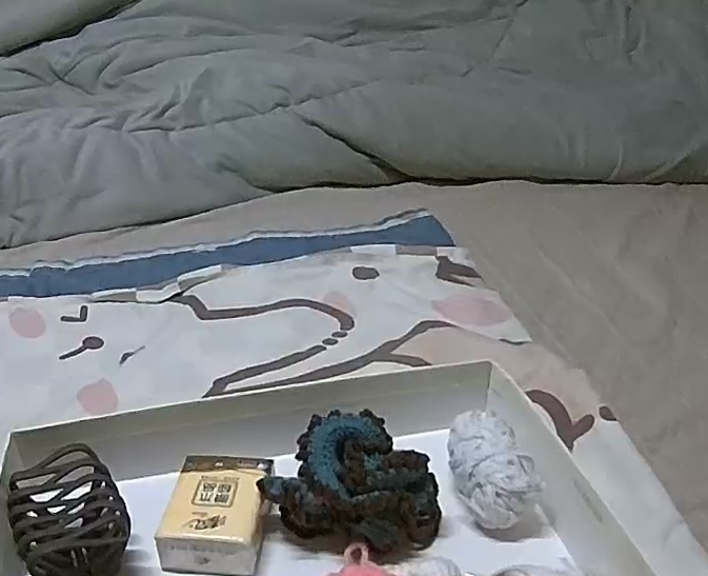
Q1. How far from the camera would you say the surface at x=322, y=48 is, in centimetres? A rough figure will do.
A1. The camera is 97 cm from the surface at x=322, y=48.

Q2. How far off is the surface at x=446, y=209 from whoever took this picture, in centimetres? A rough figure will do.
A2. Close to 87 cm.

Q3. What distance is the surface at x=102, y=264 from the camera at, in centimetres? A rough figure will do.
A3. Roughly 73 cm.

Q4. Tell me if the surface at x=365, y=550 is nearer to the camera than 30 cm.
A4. No.

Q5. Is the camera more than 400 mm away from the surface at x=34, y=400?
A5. Yes.

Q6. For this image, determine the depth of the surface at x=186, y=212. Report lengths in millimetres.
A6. The depth is 852 mm.

